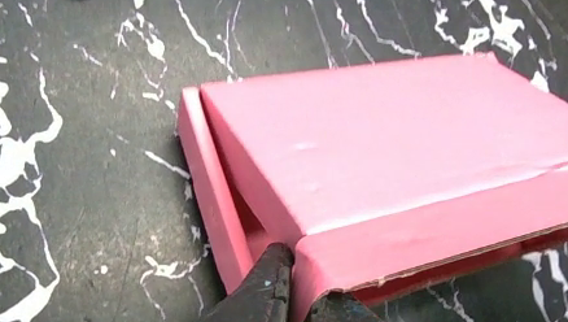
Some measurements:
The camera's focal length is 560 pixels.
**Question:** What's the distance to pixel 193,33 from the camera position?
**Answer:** 21.6 centimetres

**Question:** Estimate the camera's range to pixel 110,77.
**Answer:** 20.0 centimetres

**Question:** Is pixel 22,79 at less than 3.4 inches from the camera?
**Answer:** No

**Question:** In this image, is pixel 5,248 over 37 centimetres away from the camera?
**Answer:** No

